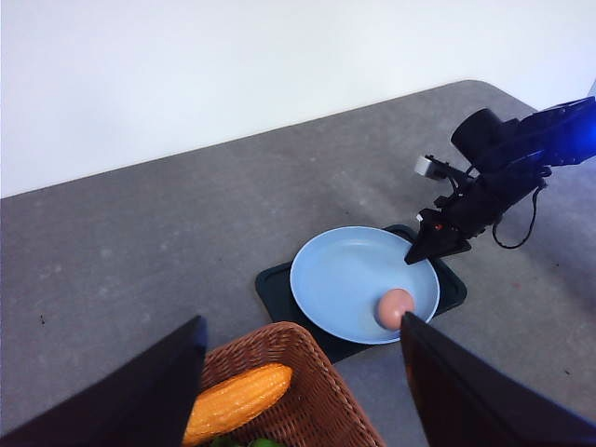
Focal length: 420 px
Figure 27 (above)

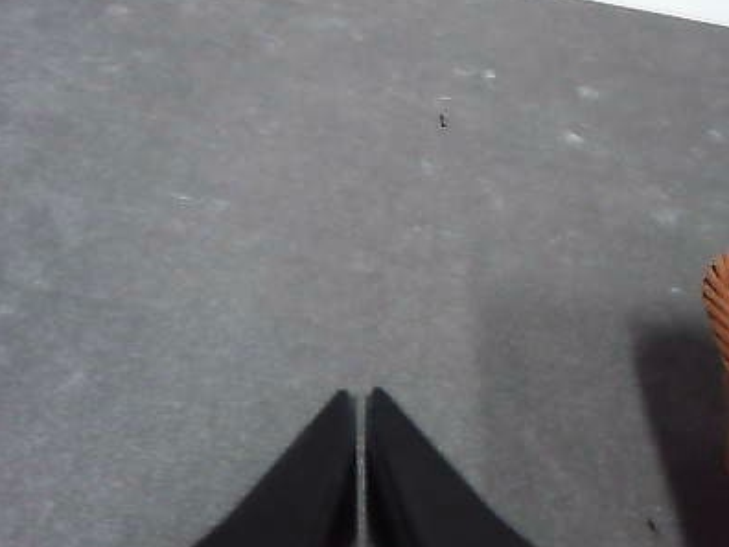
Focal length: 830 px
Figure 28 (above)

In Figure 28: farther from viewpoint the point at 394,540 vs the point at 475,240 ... the point at 475,240
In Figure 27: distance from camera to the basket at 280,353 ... 19 inches
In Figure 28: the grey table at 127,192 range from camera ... 15 inches
